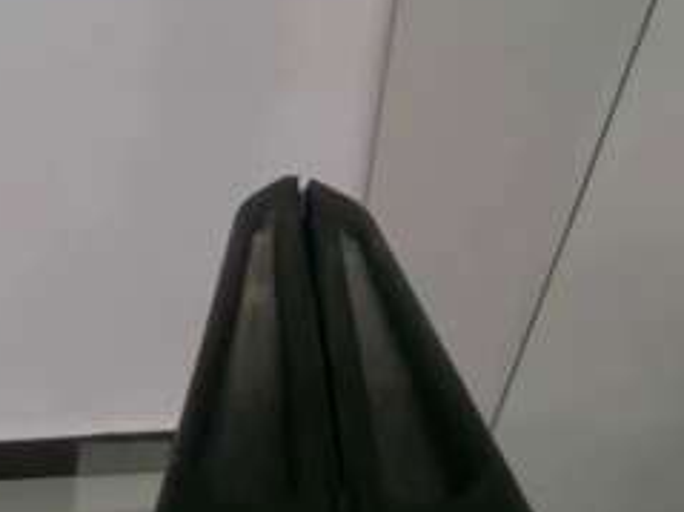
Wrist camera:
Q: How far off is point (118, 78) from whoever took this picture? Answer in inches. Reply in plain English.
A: I'd say 23.8 inches.
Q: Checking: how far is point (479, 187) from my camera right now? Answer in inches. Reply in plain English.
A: It's 18.2 inches away.
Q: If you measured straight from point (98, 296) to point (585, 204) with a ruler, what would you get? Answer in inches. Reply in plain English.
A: Straight line: 19.0 inches.
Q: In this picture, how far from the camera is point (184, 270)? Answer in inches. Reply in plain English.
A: Around 29.2 inches.
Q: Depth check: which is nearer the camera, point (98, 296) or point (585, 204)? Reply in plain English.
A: Point (585, 204) sits closer.
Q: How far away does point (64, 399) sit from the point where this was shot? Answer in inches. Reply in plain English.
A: The depth is 33.0 inches.
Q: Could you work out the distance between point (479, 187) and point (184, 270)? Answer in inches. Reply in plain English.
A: It comes to 13.4 inches.
